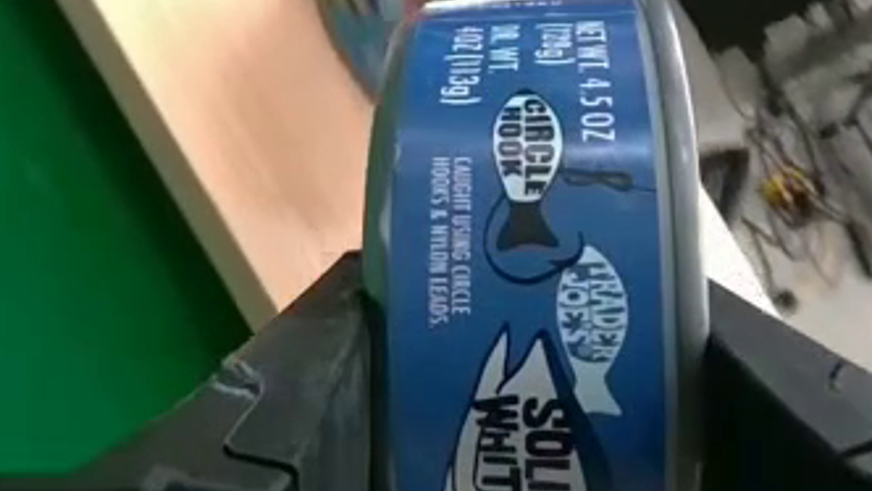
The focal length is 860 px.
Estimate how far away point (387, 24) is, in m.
0.215
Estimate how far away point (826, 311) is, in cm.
232.9
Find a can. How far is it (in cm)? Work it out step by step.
Pixel: (531, 200)
Edges: (379, 308), (705, 308)
Apparent size = 705 - 379 = 326 px
Actual size ≈ 3.3 cm
Distance = focal length * actual size / apparent size = 860 * 3.3 / 326 = 8.7 cm
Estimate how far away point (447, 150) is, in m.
0.093
